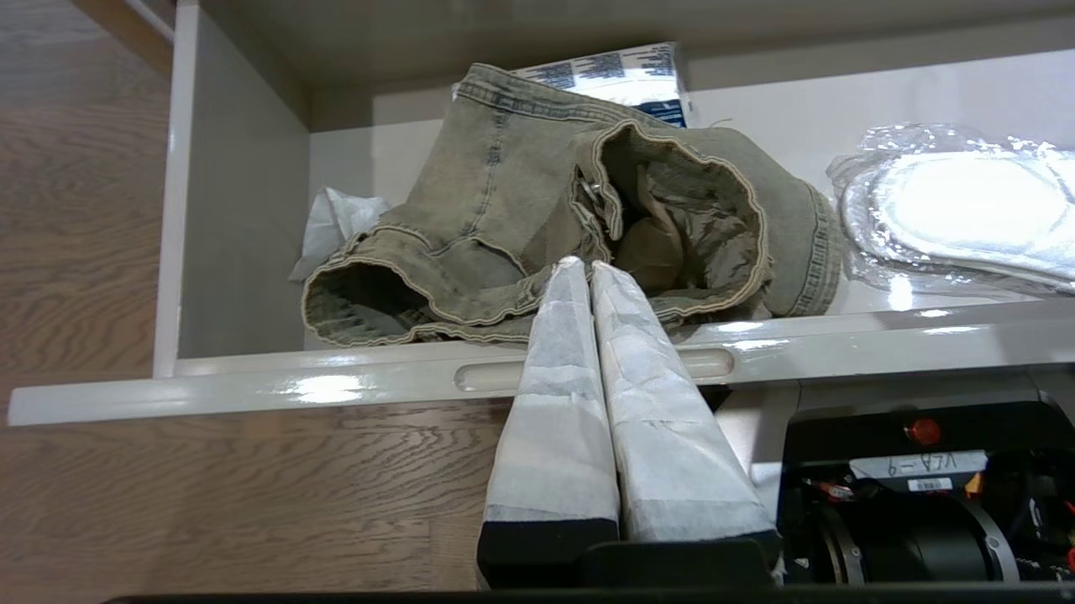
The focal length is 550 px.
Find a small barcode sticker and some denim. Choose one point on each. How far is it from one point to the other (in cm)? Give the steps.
Small barcode sticker: at (920, 483), depth ≈ 54.8 cm
Denim: at (416, 275), depth ≈ 31.9 cm
Offset across the image ≈ 49.8 cm
Depth offset = 54.8 - 31.9 = 22.9 cm
Straight-line distance = sqrt(offset across the image^2 + depth offset^2) = sqrt(49.8^2 + 22.9^2) = 54.8 cm
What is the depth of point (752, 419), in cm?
56.7
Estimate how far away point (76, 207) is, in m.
0.971
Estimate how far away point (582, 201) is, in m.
0.271
